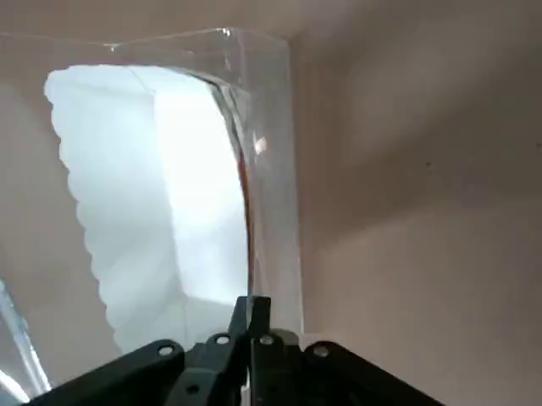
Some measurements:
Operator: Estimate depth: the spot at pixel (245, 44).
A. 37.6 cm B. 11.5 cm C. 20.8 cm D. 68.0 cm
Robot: C
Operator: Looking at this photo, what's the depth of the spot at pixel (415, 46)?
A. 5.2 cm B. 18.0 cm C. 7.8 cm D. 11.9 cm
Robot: B
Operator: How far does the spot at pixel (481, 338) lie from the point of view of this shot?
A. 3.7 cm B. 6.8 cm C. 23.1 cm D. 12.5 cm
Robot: C
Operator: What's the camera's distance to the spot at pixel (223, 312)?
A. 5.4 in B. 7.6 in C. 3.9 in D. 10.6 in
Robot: D
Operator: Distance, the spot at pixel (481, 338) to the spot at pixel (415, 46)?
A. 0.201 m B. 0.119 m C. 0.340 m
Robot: A
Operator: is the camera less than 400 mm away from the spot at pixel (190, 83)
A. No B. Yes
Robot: B
